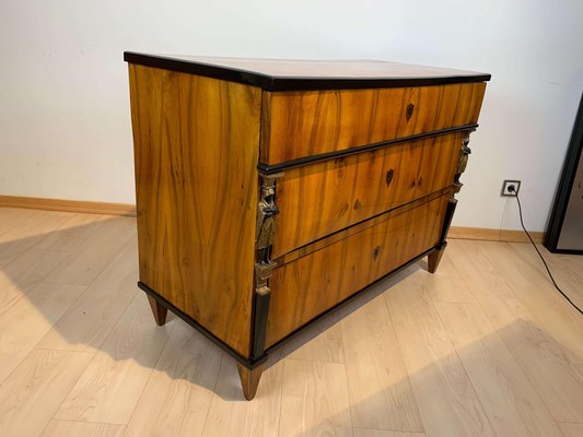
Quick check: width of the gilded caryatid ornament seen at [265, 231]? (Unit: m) 0.06 metres
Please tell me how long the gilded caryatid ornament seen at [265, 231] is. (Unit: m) 0.36 metres
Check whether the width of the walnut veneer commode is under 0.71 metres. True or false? false
